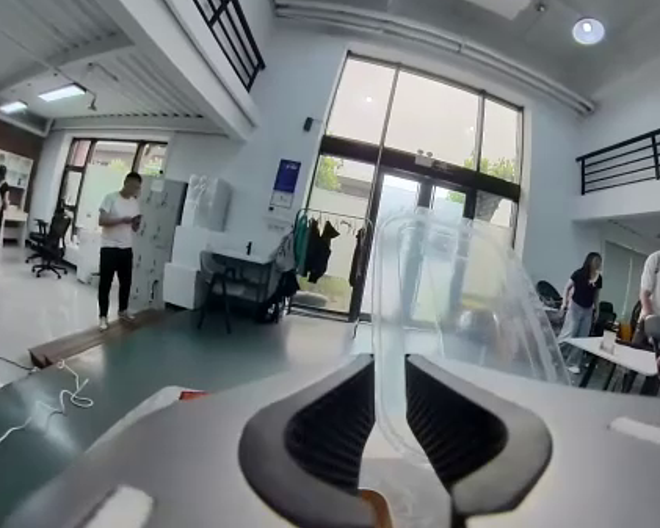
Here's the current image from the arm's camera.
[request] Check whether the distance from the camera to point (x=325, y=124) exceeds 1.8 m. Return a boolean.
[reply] True
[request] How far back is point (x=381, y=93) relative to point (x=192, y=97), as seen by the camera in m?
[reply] 1.21 m
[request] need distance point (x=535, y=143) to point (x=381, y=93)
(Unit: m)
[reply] 2.85 m
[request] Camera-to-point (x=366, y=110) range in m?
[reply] 3.25 m
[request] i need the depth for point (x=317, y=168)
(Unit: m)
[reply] 3.37 m
